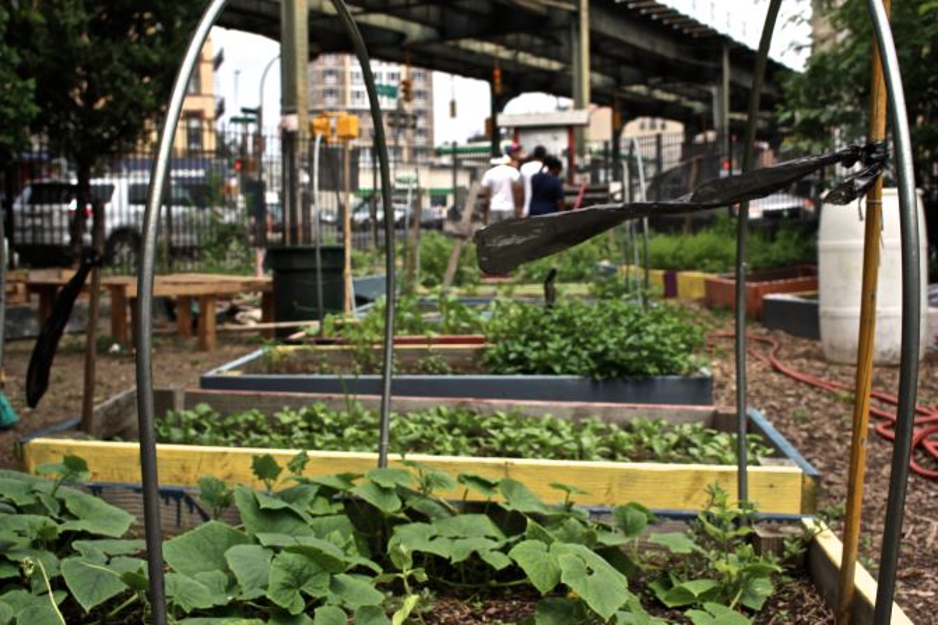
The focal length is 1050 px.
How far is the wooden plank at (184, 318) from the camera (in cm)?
928.9
